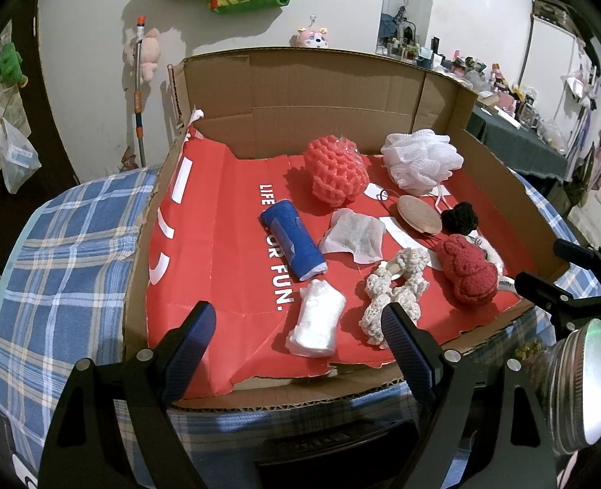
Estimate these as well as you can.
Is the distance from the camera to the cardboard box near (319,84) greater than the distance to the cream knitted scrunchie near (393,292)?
yes
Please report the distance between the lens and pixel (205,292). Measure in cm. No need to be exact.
15 centimeters
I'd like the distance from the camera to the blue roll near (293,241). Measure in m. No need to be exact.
0.19 meters
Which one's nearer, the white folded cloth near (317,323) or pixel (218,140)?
the white folded cloth near (317,323)
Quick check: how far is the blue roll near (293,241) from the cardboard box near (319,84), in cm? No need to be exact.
18 centimeters
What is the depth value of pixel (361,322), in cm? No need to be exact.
14 centimeters
